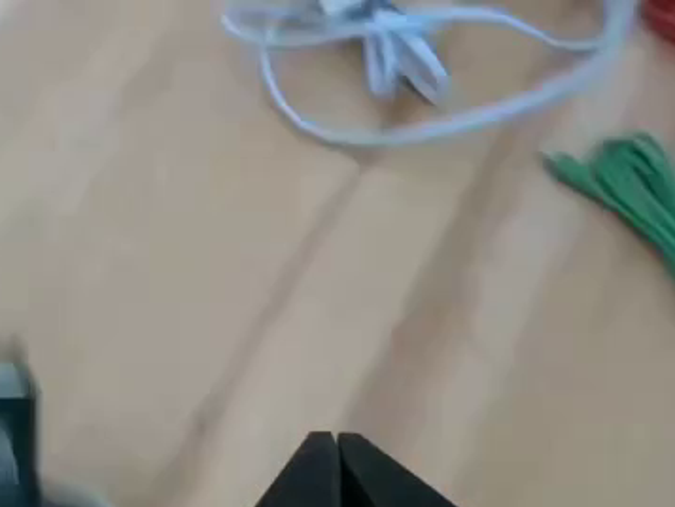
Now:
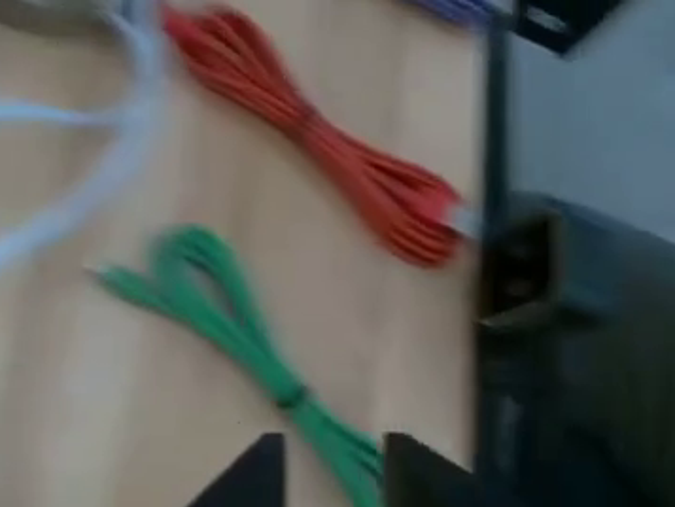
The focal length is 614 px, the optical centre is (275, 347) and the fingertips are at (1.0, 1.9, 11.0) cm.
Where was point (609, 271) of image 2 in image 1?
out of view
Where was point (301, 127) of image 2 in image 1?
out of view
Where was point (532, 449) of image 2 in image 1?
out of view
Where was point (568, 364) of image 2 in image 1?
out of view
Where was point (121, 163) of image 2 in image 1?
[581, 77]
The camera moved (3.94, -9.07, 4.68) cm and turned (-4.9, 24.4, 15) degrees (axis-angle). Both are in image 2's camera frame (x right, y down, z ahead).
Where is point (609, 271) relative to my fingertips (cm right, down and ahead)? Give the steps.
In image 1: out of view, so can't triangulate
Depth ≈ 24.5 cm
Right of the camera ≈ 13.5 cm
Down from the camera ≈ -3.0 cm
Offset = (right, down, depth) − fingertips = (13.5, -3.0, 24.5) − (1.0, 1.9, 11.0) = (12.5, -4.9, 13.5) cm
Between the fingers? no
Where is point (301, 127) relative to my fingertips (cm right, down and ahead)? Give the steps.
In image 1: out of view, so can't triangulate
Depth ≈ 26.6 cm
Right of the camera = (x − centre x) × depth ÷ focal length = (301 − 275) × 26.6 ÷ 614 = 1.1 cm
Down from the camera = (y − centre y) × depth ÷ focal length = (127 − 347) × 26.6 ÷ 614 = -9.5 cm
Offset = (right, down, depth) − fingertips = (1.1, -9.5, 26.6) − (1.0, 1.9, 11.0) = (0.1, -11.4, 15.6) cm
Between the fingers? no
